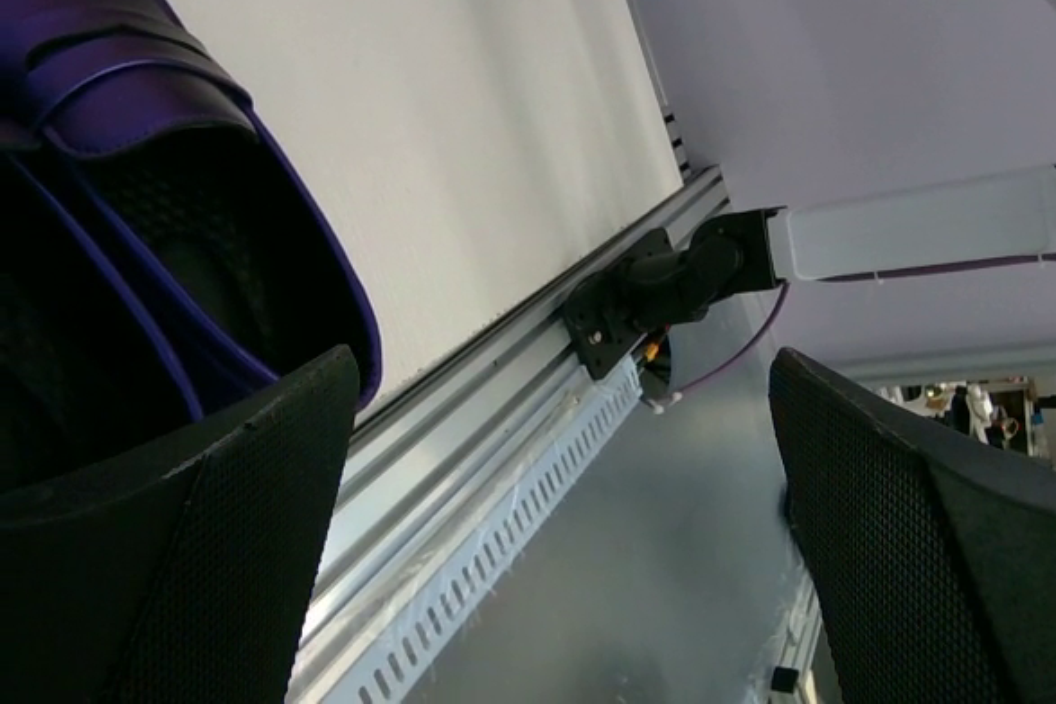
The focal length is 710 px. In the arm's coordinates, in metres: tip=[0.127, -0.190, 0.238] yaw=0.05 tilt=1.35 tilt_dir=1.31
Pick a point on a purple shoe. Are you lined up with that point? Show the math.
Purple shoe: at (170, 171)
Where the gripper would land if it went straight down: (147, 420)
Offset right in the image ≈ -0.002 m
Offset up in the image ≈ 0.101 m
Image right, in the arm's axes = (cos(yaw), sin(yaw)) = (cos(0.05), sin(0.05)) = (0.999, 0.050)
Image up, in the arm's axes = (-sin(yaw), cos(yaw)) = (-0.050, 0.999)
Move = offset right × image right + offset up × image up = -0.002 × (0.999, 0.050) + 0.101 × (-0.050, 0.999) = (-0.007, 0.101) m
Goal = tip + move = (0.127, -0.190) + (-0.007, 0.101) = (0.120, -0.089) m
Distance to move = √((-0.007)² + 0.101²) = 0.101 m
Lined up (within 0.02 m)? 0.101 ≥ 0.02, so no
